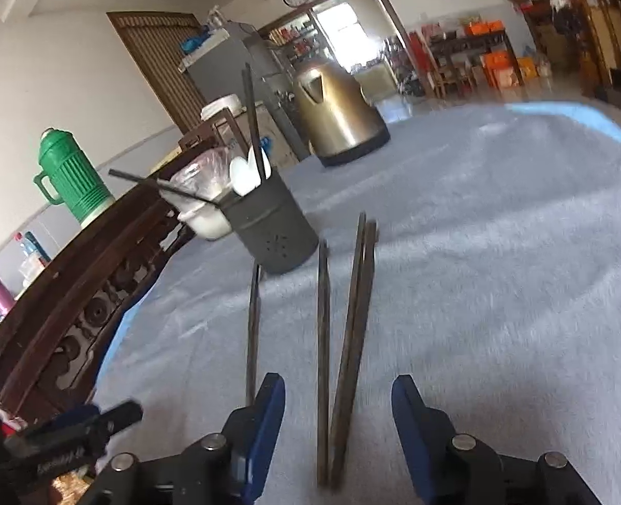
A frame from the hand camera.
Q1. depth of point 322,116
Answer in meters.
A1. Approximately 0.561 meters.

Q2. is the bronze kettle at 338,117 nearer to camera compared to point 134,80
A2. Yep.

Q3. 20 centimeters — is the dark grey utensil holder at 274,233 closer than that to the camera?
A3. Nope.

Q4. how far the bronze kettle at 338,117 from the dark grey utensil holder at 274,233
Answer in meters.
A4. Straight line: 0.335 meters.

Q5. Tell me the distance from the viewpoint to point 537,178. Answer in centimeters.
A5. The camera is 25.6 centimeters from point 537,178.

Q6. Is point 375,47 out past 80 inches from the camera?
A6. Yep.

